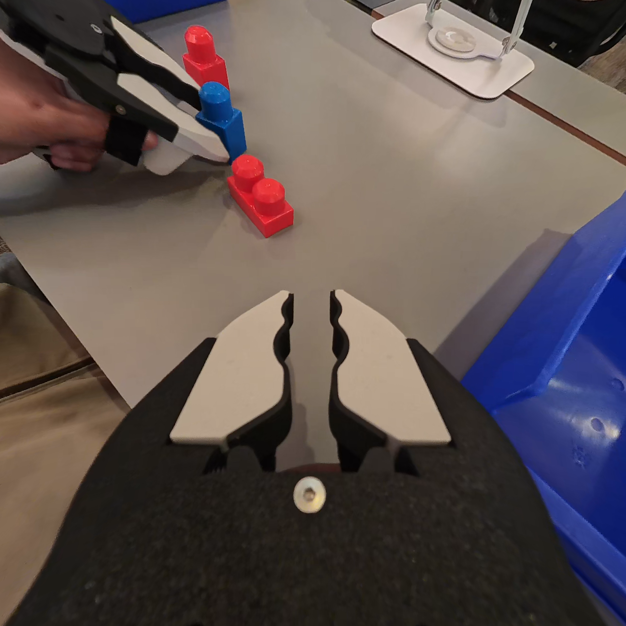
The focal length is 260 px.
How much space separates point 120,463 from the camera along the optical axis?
0.058m

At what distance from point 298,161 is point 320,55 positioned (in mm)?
216

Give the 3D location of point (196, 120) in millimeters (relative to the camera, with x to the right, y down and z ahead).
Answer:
(-108, -178, 243)

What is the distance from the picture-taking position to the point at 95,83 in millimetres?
162

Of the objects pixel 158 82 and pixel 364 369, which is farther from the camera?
pixel 158 82

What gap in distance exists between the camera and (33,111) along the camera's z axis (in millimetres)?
176

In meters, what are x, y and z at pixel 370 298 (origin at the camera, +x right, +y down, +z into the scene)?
(0.050, -0.013, 0.229)

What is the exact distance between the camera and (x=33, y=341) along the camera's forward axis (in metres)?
0.253

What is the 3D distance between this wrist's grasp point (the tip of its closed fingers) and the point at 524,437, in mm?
193

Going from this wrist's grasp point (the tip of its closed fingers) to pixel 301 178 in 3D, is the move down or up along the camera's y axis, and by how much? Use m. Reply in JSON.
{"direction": "up", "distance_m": 0.132}

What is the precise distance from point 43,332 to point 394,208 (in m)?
0.376

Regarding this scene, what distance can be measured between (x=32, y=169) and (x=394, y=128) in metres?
0.381

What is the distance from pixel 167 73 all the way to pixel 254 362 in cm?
27.8

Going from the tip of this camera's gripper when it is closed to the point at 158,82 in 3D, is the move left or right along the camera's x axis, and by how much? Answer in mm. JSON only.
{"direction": "left", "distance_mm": 133}

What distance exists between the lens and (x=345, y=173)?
0.932 feet

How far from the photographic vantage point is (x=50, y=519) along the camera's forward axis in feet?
0.514

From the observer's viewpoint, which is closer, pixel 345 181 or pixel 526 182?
pixel 345 181

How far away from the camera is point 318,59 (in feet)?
1.191

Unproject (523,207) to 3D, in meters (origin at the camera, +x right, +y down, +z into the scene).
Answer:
(0.232, -0.117, 0.290)

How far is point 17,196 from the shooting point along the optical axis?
0.763ft

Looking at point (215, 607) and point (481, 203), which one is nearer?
point (215, 607)

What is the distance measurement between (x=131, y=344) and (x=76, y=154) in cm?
17.0

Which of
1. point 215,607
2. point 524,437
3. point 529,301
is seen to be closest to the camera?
point 215,607

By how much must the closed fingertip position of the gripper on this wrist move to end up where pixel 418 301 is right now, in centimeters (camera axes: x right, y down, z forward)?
(9.4, -0.1, 8.8)

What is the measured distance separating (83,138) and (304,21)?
0.404 metres

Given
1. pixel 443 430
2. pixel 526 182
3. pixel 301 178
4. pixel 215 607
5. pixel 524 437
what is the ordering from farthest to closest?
pixel 526 182 > pixel 301 178 > pixel 524 437 > pixel 443 430 > pixel 215 607

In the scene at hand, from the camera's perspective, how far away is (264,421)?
0.219 ft
